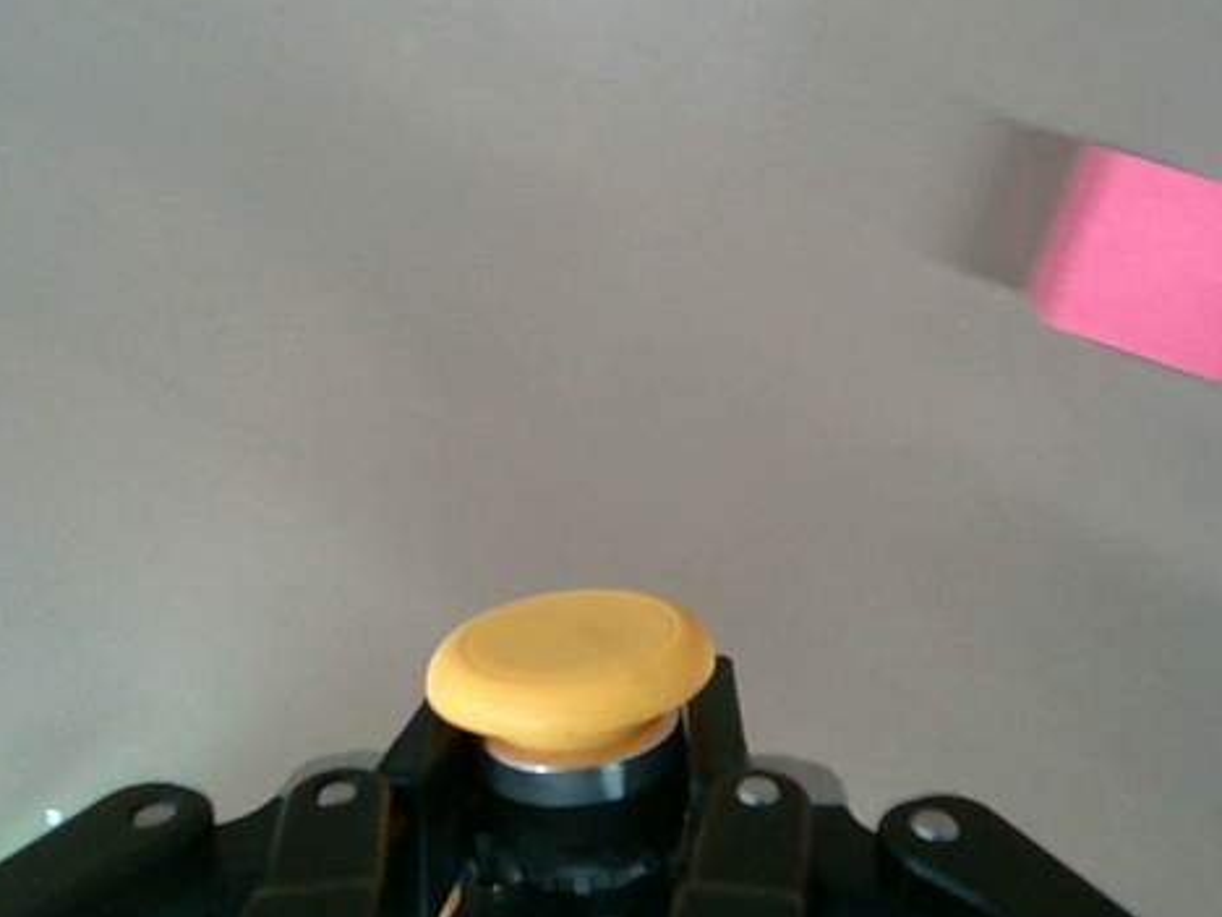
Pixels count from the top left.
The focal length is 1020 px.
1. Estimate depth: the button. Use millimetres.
124 millimetres
